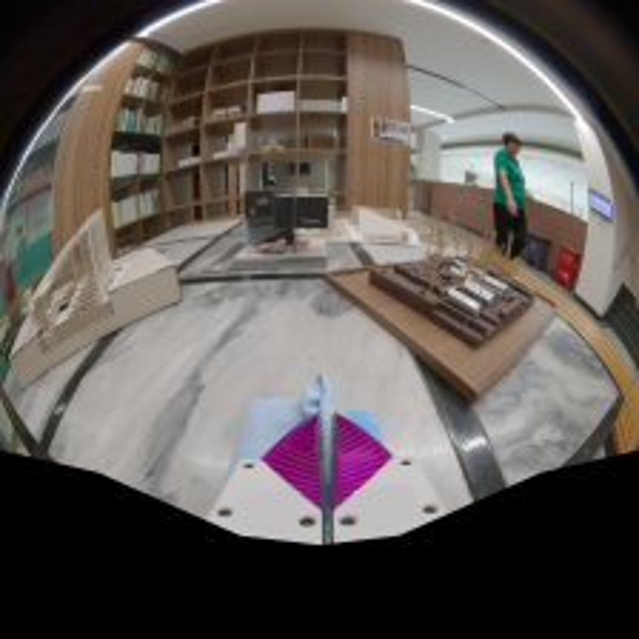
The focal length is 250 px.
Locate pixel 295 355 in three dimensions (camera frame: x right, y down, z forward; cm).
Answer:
(-3.5, 5.1, 35.2)

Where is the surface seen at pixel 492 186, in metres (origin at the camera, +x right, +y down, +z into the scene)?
(4.456, -3.419, 4.564)

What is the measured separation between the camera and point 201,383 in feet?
0.968

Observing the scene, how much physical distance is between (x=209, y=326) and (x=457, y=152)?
826.4cm

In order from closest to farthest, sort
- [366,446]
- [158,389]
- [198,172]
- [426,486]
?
[426,486] < [366,446] < [158,389] < [198,172]

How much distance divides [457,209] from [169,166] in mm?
6107

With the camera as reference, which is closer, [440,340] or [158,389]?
[158,389]

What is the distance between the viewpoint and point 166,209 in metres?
2.362

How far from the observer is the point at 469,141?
4561 millimetres

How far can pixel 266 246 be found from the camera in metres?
0.771

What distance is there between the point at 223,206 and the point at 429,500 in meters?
3.957

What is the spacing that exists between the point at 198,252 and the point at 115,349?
61.8 cm

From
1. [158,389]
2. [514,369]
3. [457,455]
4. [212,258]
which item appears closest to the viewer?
[457,455]

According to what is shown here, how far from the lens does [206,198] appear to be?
2.451m

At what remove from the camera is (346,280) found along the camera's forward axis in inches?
22.64

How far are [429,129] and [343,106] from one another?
5.240 m

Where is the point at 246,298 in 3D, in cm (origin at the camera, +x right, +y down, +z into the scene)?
(-15.4, -4.4, 50.9)

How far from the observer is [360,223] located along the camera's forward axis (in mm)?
1091

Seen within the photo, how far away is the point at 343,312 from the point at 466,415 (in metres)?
0.282

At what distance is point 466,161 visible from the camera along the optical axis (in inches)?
202.29

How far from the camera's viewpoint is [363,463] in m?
0.095

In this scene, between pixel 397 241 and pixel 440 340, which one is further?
pixel 397 241

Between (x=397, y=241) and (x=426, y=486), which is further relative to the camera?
(x=397, y=241)
